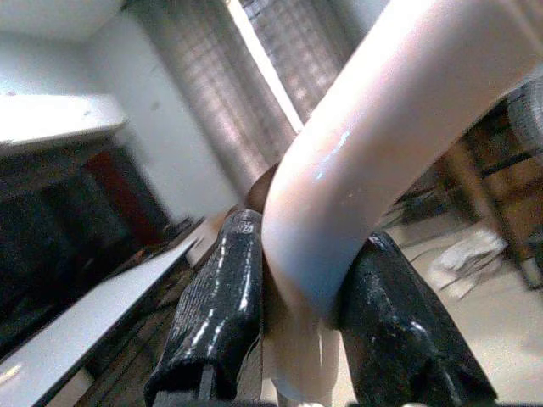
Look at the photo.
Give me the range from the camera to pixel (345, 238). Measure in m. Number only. 0.065
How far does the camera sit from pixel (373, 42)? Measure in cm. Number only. 6.1
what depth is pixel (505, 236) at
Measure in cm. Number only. 95.2
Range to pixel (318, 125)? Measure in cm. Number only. 6.4
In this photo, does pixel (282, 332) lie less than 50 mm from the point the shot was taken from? no
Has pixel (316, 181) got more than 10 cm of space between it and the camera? no
